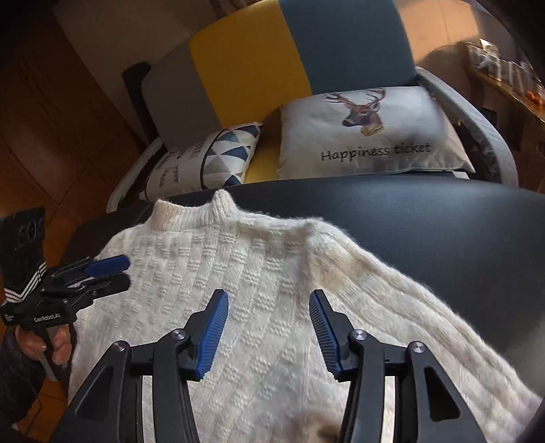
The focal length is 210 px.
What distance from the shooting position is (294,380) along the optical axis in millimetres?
123

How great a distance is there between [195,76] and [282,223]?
0.784 m

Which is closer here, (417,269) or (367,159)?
(417,269)

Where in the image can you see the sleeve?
(443, 324)

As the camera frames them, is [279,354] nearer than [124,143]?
Yes

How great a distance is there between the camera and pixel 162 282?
0.229 metres

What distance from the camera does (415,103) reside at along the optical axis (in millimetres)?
355

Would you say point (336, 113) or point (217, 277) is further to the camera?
point (336, 113)

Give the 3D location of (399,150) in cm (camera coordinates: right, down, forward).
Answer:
(30.9, -20.5, 38.9)

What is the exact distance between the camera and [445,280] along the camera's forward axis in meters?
0.135

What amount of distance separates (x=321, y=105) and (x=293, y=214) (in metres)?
0.419

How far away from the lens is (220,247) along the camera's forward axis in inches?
8.80

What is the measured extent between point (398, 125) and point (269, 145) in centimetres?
44.1

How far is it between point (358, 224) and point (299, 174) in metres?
0.337

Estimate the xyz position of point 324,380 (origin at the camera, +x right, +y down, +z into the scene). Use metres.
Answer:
(0.039, 0.098, 0.116)

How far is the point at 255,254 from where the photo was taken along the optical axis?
203 millimetres

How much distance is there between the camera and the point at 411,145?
0.370 metres

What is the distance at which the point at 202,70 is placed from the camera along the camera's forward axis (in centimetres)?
57.0
